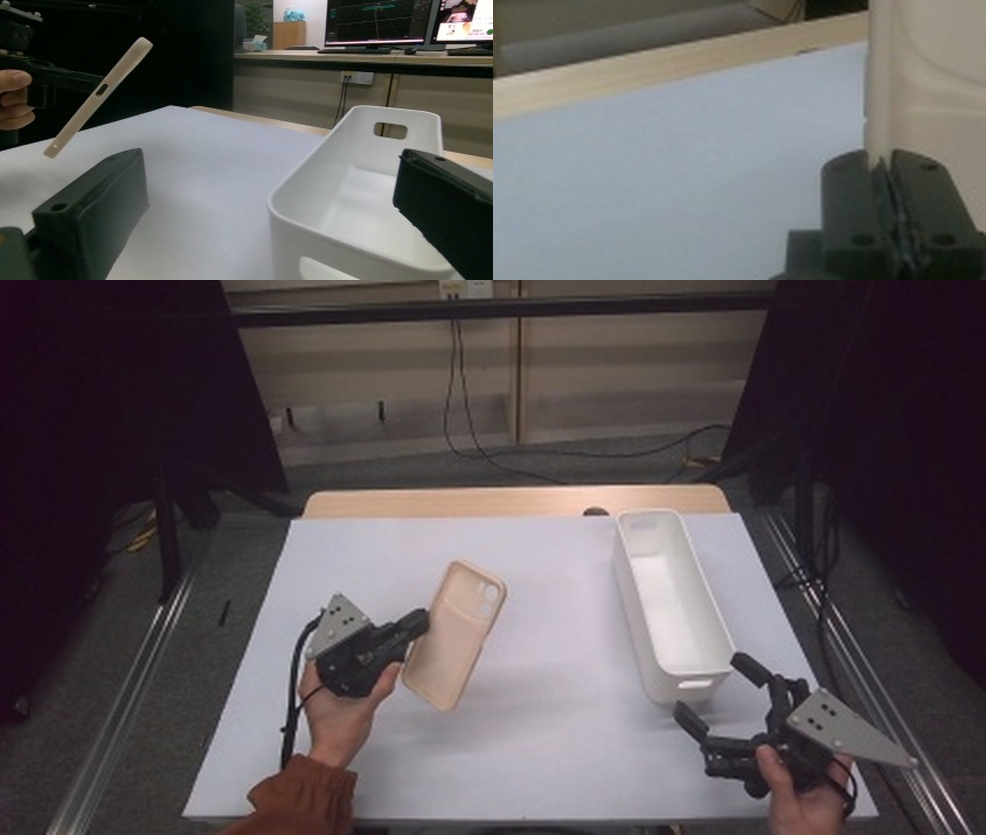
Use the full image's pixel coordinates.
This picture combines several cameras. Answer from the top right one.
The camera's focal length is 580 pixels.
What distance separates the surface at x=779, y=161 from the camera? Measure in m.
0.357 m
How far away from the viewer does the surface at x=726, y=51 sit? Measure in m.
0.534 m
In terms of depth, which comes first from the camera: the surface at x=968, y=273 or the surface at x=648, y=110?
the surface at x=968, y=273
Estimate how far from the lens the surface at x=638, y=169 is. Measure in m.
0.346 m
Can you tell how far the surface at x=547, y=153 is from the camera? Measure in m.
0.356 m
